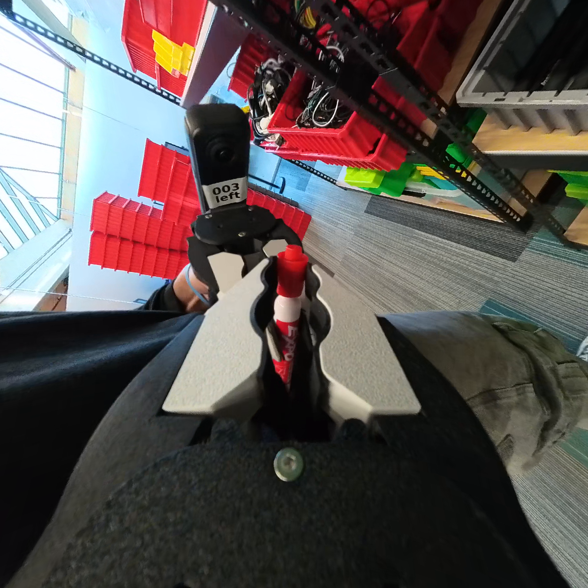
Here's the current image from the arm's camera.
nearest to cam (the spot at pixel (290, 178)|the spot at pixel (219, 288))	The spot at pixel (219, 288)
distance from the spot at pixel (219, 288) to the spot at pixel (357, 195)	178.9 cm
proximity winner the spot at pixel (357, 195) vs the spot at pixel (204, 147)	The spot at pixel (204, 147)
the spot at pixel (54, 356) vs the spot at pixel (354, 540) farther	The spot at pixel (54, 356)
